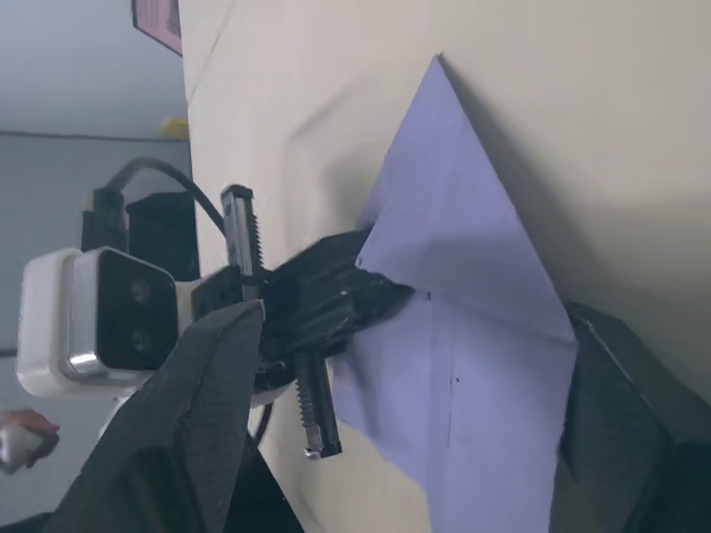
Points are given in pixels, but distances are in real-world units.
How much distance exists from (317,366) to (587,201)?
120 millimetres

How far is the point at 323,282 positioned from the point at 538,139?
8.6 cm

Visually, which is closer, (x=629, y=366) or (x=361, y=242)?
(x=629, y=366)

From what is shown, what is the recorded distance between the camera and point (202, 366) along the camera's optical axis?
0.07 m

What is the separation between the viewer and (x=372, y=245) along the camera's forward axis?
0.14 meters

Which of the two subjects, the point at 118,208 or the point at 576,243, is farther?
the point at 118,208

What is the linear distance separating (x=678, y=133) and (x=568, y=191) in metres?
0.02

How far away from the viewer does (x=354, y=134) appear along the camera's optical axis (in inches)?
7.64

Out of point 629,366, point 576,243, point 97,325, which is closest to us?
point 629,366

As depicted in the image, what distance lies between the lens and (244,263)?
0.18m

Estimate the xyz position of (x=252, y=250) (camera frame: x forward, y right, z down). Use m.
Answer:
(0.186, -0.044, -0.005)

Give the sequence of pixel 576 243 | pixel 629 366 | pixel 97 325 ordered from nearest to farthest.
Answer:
pixel 629 366, pixel 576 243, pixel 97 325

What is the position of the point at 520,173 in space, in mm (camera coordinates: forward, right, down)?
(105, 40, -22)

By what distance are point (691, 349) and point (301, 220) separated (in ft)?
0.65

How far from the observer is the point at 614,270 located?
8.8 cm

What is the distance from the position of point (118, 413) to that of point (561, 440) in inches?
2.97

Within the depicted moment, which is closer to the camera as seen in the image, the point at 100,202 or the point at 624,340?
the point at 624,340

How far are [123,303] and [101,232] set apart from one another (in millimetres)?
37

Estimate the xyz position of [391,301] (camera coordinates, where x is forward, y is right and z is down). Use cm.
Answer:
(14.6, 1.2, 1.3)

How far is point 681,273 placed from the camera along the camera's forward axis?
80 mm

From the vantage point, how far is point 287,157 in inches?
10.38

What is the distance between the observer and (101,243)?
6.36 inches

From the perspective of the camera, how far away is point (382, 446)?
173 mm
